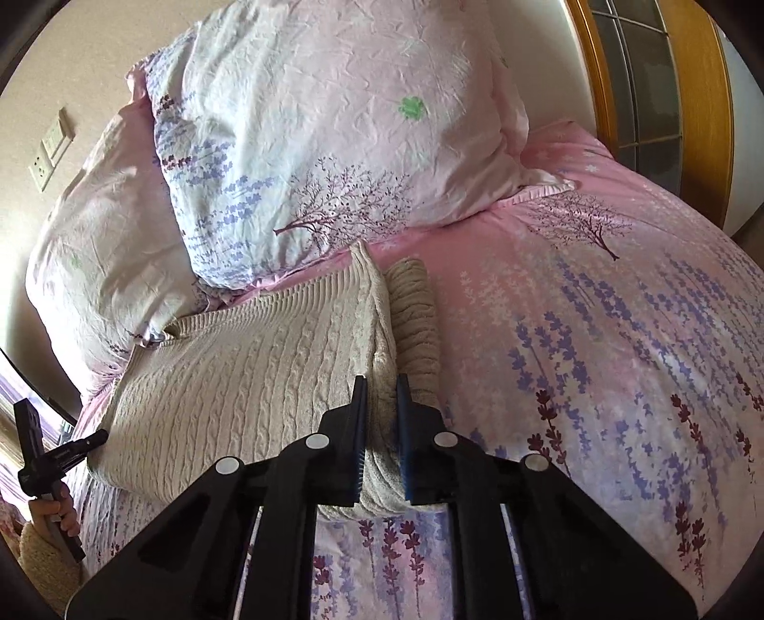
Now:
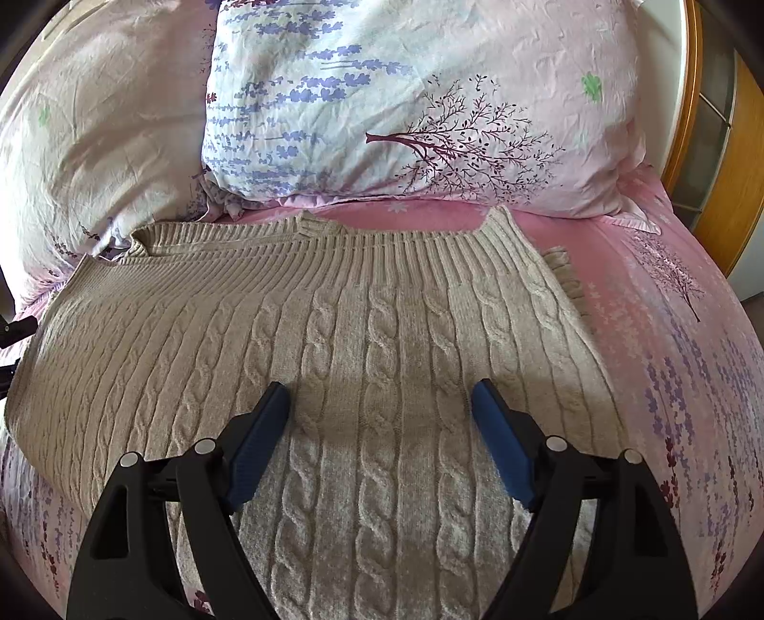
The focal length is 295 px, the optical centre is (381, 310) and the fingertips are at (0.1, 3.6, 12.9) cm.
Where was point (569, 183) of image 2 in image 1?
[429, 197]
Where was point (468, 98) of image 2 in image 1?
[320, 179]
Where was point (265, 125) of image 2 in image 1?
[218, 243]
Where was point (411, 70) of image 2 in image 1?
[279, 178]
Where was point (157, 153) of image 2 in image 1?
[164, 275]
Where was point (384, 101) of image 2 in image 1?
[273, 206]
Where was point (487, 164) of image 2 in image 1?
[356, 216]
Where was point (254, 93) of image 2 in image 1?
[204, 225]
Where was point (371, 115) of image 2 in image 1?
[270, 218]
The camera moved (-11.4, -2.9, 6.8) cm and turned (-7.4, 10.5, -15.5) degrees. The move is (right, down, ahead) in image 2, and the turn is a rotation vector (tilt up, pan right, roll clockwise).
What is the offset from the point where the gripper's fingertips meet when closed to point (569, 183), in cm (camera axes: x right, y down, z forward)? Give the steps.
Match in image 1: (429, 197)
Lens distortion: too large to triangulate
Estimated depth ≈ 17.5 cm
Right of the camera ≈ 14.3 cm
Down from the camera ≈ -9.7 cm
Offset = (right, down, depth) - fingertips = (14.3, -9.7, 17.5) - (0.1, 3.6, 12.9) = (14.2, -13.3, 4.6) cm
Would the fingertips close on that exact spot? no
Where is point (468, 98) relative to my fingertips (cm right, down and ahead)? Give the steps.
Match in image 1: (320, 179)
Lens distortion: too large to triangulate
Estimated depth ≈ 14.6 cm
Right of the camera ≈ 5.5 cm
Down from the camera ≈ -13.5 cm
Offset = (right, down, depth) - fingertips = (5.5, -13.5, 14.6) - (0.1, 3.6, 12.9) = (5.4, -17.1, 1.7) cm
Would the fingertips close on that exact spot? no
